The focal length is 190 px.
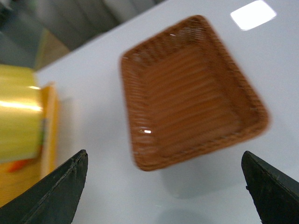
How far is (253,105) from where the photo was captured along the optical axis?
0.980 feet

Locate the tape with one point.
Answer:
(18, 121)

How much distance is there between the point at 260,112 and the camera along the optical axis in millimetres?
289

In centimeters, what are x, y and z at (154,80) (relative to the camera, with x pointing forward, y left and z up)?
(48.1, -1.2, 8.6)

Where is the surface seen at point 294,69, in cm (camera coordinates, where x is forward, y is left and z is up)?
(37.2, -29.2, 9.0)

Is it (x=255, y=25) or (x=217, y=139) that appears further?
(x=255, y=25)

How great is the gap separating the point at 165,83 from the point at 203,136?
6.70 inches

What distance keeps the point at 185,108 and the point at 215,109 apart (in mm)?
63

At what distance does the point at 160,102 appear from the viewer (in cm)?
44.3

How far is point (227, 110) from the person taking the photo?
37.1 centimetres

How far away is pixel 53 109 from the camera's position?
1.806ft

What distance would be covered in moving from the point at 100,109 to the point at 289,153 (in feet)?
1.455

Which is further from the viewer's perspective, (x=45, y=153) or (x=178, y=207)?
(x=45, y=153)

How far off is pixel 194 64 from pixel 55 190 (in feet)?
1.445

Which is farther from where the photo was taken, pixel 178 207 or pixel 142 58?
pixel 142 58

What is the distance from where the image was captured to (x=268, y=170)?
0.080 m

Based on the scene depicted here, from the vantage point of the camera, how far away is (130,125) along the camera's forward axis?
37.6 cm

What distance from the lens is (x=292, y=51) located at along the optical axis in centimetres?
39.3

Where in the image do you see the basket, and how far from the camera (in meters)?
[186, 98], 0.421 meters
